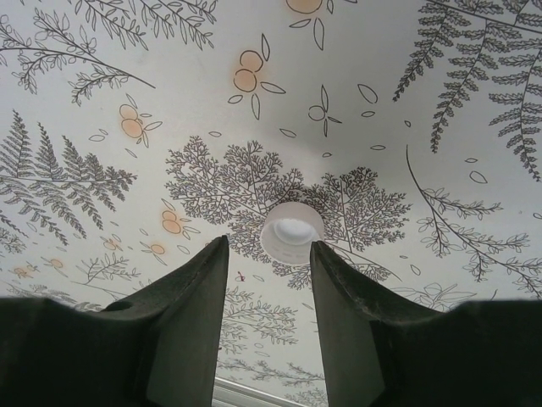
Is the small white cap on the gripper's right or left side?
right
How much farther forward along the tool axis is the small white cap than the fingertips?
17 mm
